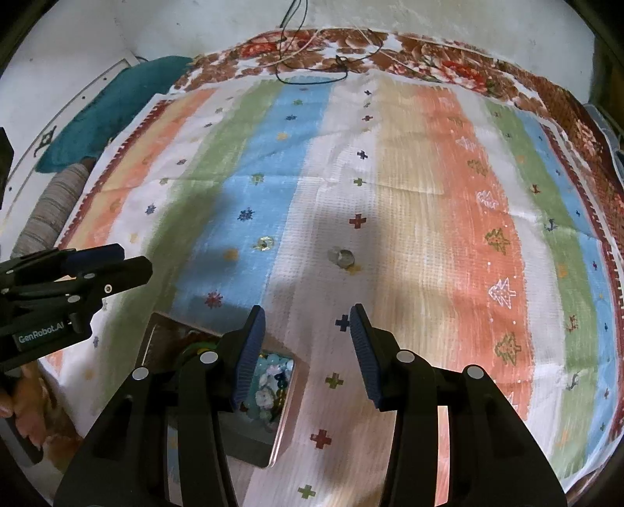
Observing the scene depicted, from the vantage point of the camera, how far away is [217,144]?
15.05 inches

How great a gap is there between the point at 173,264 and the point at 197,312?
0.08 m

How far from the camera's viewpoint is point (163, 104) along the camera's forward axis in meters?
0.56

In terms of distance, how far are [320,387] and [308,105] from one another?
46.5 cm

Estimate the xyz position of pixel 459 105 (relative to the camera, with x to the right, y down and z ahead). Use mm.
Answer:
(330, -333, 383)

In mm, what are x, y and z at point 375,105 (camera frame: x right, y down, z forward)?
(124, -288, 385)

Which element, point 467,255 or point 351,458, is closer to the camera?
point 351,458

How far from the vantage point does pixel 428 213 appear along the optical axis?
26.2 cm

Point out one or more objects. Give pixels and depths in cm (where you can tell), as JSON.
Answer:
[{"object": "box", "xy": [289, 406], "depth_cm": 18.5}, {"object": "striped bolster", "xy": [51, 211]}, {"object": "small gold ring", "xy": [265, 243]}, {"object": "silver ring", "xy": [343, 257]}, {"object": "teal cushion", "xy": [117, 105]}]

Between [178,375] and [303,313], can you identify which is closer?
[178,375]

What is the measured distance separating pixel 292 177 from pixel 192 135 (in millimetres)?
291

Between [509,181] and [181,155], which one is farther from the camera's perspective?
[181,155]

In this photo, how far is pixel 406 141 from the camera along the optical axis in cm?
32.7

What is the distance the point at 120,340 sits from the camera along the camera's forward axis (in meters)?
0.22

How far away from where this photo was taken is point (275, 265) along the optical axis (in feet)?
0.84

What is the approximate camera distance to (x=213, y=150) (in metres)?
0.38

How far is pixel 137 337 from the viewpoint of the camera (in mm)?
223
